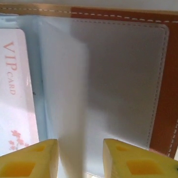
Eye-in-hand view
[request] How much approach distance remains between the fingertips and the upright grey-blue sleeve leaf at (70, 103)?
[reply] Estimated 2.7 centimeters.
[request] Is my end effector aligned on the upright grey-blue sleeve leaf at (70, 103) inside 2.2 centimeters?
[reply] Yes
